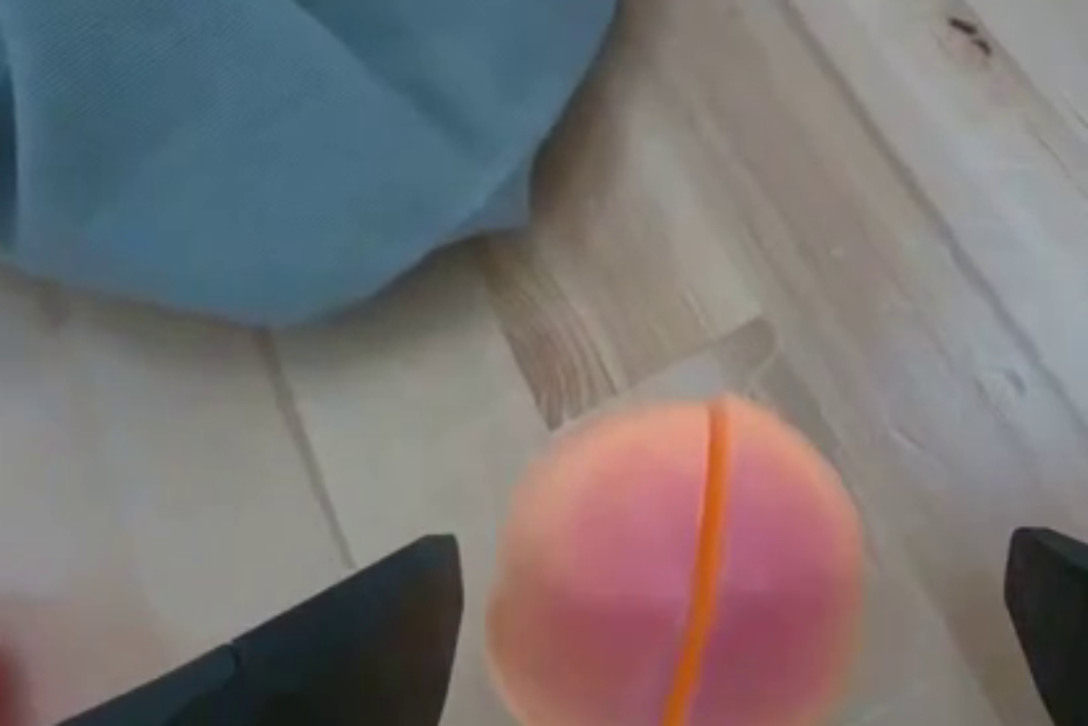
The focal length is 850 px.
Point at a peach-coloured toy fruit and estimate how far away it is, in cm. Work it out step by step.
Position in the image: (680, 585)
Edges: (494, 594), (858, 594)
Size in pixels = 858 - 494 = 364 px
Actual size ≈ 4.7 cm
Distance = focal length × actual size / size in pixels = 850 × 4.7 / 364 = 11.0 cm
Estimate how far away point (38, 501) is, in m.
0.174
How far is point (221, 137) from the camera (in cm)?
13.9
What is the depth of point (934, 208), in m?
0.148
